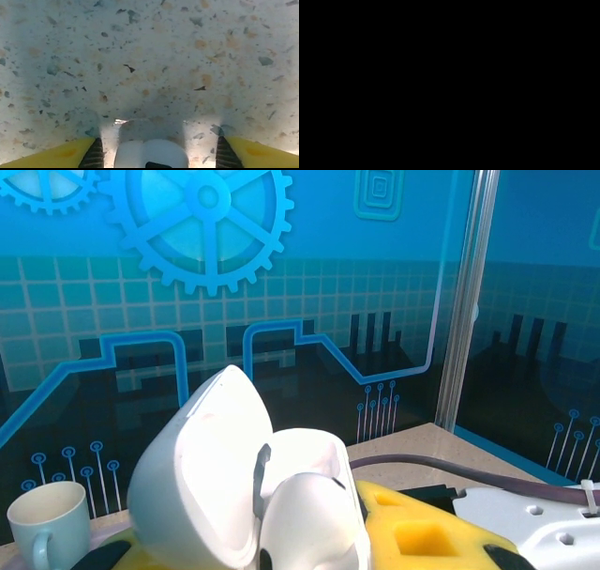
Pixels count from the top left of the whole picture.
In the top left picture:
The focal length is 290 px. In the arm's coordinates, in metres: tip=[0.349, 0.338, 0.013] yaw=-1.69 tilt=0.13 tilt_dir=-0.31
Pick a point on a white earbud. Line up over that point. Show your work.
White earbud: pixel (151, 166)
Going straight down, the gripper lands at: (160, 152)
Offset right in the picture ≈ -0.003 m
Offset up in the picture ≈ 0.003 m
Picture right, in the arm's axes = (cos(yaw), sin(yaw)) = (cos(-1.69), sin(-1.69)) = (-0.119, -0.993)
Picture up, in the arm's axes = (-sin(yaw), cos(yaw)) = (0.993, -0.119)
Move = offset right × picture right + offset up × picture up = -0.003 × (-0.119, -0.993) + 0.003 × (0.993, -0.119) = (0.003, 0.003) m
Target = tip + move = (0.349, 0.338) + (0.003, 0.003) = (0.352, 0.341) m
Length of the move = √(0.003² + 0.003²) = 0.004 m
Lined up before moving (within 0.02 m)? 0.004 < 0.02, so yes
